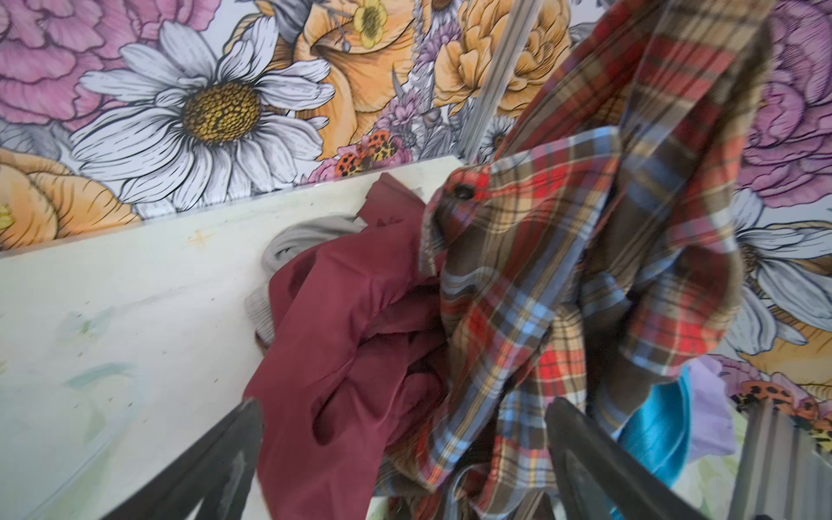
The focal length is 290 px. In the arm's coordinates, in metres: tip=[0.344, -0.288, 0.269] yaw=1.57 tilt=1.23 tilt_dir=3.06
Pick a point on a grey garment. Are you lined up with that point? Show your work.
Grey garment: at (322, 230)
Going straight down, the gripper lands at: (356, 485)
Offset right in the image ≈ -0.074 m
Offset up in the image ≈ 0.300 m
Image right, in the arm's axes = (cos(yaw), sin(yaw)) = (cos(1.57), sin(1.57)) = (0.001, 1.000)
Image up, in the arm's axes = (-sin(yaw), cos(yaw)) = (-1.000, 0.001)
Move = offset right * image right + offset up * image up = -0.074 * (0.001, 1.000) + 0.300 * (-1.000, 0.001) = (-0.300, -0.074) m
New position = tip + move = (0.344, -0.288) + (-0.300, -0.074) = (0.044, -0.362) m
Length of the move = sqrt((-0.300)^2 + (-0.074)^2) = 0.309 m
Lined up (within 0.02 m)? 0.309 >= 0.02, so no
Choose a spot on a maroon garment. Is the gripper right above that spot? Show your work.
Maroon garment: at (339, 385)
Going straight down, the gripper lands at: (356, 485)
Offset right in the image ≈ -0.020 m
Offset up in the image ≈ 0.057 m
Image right, in the arm's axes = (cos(yaw), sin(yaw)) = (cos(1.57), sin(1.57)) = (0.001, 1.000)
Image up, in the arm's axes = (-sin(yaw), cos(yaw)) = (-1.000, 0.001)
Move = offset right * image right + offset up * image up = -0.020 * (0.001, 1.000) + 0.057 * (-1.000, 0.001) = (-0.057, -0.020) m
New position = tip + move = (0.344, -0.288) + (-0.057, -0.020) = (0.287, -0.308) m
Length of the move = sqrt((-0.057)^2 + (-0.020)^2) = 0.060 m
Lined up (within 0.02 m)? 0.060 >= 0.02, so no
